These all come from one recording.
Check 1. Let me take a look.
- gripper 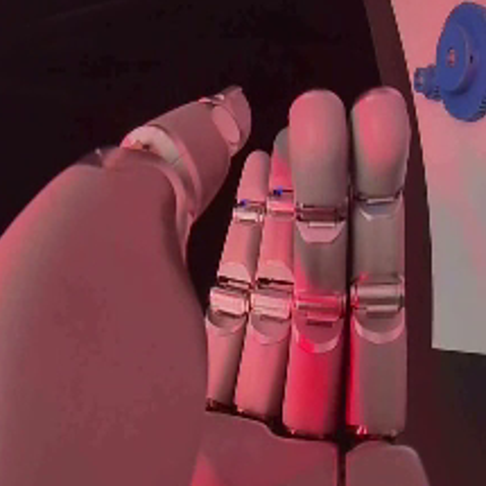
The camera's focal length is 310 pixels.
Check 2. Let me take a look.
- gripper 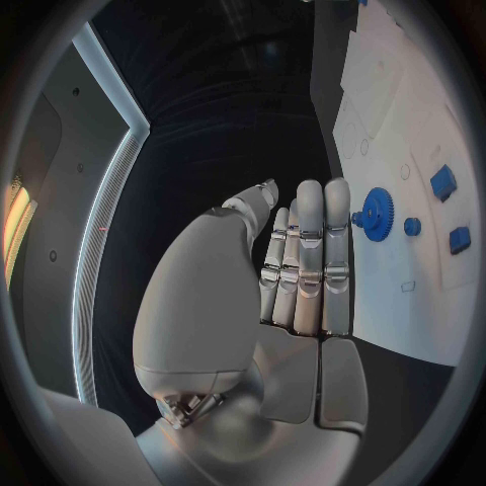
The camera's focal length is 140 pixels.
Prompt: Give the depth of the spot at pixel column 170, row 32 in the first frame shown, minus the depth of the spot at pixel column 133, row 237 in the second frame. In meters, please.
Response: -0.240

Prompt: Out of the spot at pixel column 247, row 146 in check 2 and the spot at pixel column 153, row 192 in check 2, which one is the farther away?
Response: spot at pixel column 153, row 192 in check 2

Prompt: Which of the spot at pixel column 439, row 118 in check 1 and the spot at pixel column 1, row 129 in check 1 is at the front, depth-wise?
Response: spot at pixel column 439, row 118 in check 1

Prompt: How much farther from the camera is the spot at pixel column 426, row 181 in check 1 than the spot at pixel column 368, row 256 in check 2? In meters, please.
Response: 0.081

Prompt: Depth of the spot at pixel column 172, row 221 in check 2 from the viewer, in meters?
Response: 0.775

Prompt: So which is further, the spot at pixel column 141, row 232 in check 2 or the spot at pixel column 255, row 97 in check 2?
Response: spot at pixel column 141, row 232 in check 2

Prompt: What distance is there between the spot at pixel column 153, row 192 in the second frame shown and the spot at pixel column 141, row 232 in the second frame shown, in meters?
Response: 0.255

